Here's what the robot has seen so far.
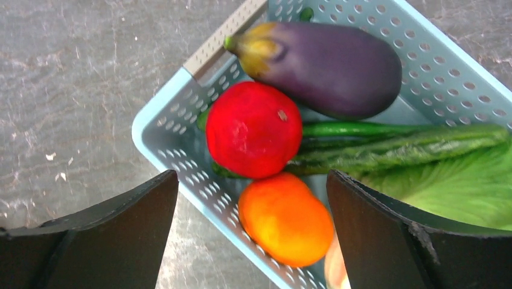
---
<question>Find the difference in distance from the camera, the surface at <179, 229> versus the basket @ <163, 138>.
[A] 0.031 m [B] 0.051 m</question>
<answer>B</answer>
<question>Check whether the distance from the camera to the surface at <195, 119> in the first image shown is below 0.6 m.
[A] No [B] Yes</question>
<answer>B</answer>
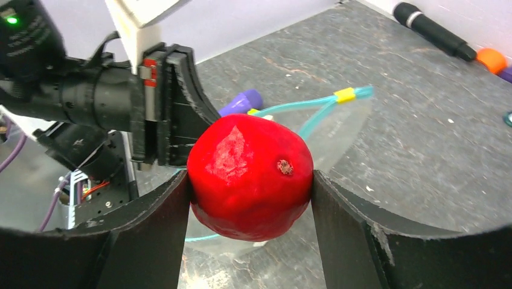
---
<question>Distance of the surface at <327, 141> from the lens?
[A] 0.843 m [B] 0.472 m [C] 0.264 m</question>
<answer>B</answer>
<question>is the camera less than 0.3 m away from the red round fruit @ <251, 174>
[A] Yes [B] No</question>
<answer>A</answer>
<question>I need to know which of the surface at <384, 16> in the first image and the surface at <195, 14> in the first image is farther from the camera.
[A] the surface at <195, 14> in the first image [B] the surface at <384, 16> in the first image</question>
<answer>A</answer>
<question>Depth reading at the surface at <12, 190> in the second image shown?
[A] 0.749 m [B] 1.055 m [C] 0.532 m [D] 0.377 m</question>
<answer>C</answer>
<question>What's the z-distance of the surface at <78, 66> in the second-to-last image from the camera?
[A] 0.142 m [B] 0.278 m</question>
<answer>B</answer>
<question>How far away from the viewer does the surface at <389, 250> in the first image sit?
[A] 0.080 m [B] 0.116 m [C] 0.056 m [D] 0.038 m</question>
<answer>A</answer>
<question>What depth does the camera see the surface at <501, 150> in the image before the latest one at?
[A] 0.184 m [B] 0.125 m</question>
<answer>A</answer>
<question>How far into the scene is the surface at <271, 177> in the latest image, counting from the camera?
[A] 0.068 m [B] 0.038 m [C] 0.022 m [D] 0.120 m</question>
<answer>D</answer>
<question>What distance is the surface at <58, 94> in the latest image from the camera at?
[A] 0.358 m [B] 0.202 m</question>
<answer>B</answer>
